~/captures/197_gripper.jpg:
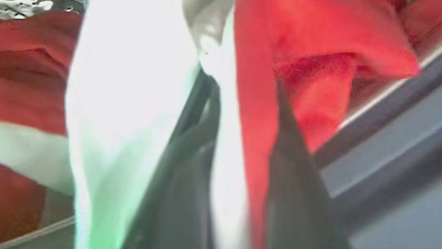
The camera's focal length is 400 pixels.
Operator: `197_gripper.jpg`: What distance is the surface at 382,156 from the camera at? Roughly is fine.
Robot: 15cm
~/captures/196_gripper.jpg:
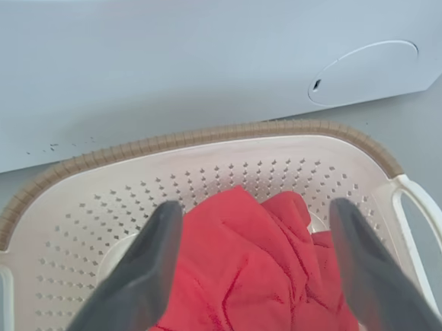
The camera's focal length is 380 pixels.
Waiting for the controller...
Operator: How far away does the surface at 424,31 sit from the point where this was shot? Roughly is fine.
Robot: 32cm
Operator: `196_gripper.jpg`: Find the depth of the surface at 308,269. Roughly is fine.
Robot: 30cm
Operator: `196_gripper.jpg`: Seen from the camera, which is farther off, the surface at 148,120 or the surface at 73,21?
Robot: The surface at 148,120
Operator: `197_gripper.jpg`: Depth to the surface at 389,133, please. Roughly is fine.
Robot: 15cm
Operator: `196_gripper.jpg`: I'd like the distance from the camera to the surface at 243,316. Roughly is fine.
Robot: 27cm
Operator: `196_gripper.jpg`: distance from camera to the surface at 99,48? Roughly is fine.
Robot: 28cm
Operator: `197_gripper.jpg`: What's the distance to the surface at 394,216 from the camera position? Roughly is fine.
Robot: 15cm
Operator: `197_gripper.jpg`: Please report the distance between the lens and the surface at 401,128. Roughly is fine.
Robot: 15cm
